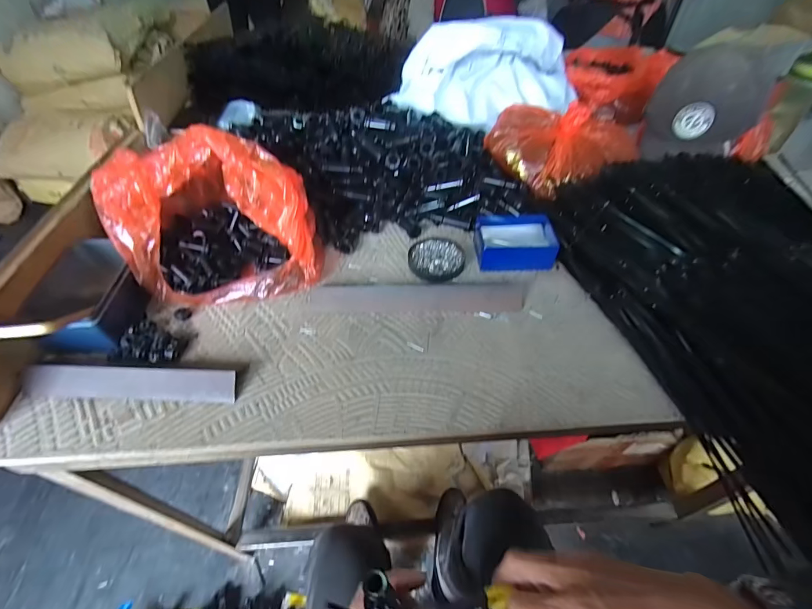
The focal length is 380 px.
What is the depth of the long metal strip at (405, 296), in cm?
51.7
